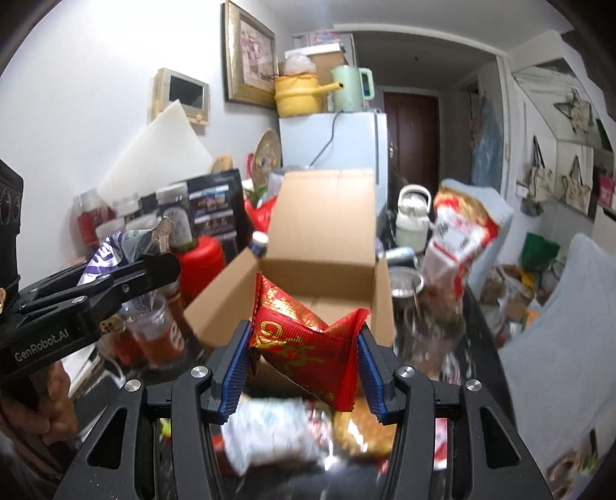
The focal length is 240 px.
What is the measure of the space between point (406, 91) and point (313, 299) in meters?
3.83

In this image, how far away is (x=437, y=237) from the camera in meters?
0.38

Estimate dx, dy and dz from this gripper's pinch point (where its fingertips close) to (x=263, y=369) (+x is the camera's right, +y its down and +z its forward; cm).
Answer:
(-5.0, 9.7, 14.3)

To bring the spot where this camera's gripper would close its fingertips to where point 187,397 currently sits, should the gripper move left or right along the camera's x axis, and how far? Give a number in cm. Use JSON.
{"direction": "left", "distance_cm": 3.8}

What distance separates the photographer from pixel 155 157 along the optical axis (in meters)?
0.45

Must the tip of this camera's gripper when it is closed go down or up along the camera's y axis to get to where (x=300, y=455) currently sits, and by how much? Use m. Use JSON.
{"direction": "down", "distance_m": 0.149}

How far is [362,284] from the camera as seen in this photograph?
45.2 cm

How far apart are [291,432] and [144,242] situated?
0.674 feet

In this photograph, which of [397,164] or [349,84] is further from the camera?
[397,164]

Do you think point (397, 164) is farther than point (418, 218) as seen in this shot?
Yes

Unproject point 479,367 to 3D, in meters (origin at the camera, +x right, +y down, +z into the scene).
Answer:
(0.291, 0.173, 0.283)

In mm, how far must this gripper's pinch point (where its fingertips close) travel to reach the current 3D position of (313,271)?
339

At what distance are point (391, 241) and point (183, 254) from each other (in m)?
0.60

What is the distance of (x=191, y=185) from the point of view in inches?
17.28

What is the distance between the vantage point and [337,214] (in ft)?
1.61

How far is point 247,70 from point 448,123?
3.23m

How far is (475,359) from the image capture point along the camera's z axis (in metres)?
0.30

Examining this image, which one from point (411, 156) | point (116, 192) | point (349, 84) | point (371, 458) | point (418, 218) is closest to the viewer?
point (371, 458)

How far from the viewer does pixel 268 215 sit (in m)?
0.64

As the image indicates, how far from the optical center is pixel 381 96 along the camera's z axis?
9.432 ft

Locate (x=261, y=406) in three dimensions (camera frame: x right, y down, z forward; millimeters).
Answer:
(-43, 150, 212)

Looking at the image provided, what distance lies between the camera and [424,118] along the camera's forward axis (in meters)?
2.81

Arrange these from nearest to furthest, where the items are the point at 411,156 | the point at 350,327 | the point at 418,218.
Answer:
the point at 350,327, the point at 418,218, the point at 411,156

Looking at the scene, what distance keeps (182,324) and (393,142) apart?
12.612ft

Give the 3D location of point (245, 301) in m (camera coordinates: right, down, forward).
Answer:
(-0.108, 0.072, 0.429)

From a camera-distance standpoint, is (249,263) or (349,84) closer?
(249,263)

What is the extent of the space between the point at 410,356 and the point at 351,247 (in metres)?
0.25
